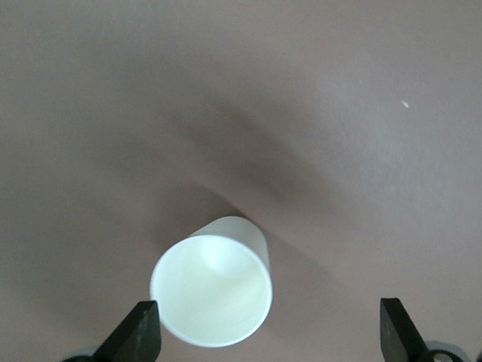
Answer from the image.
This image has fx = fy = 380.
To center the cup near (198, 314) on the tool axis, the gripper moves 5 cm to the left and 5 cm down.
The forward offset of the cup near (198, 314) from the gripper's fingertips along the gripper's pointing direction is 8 cm.
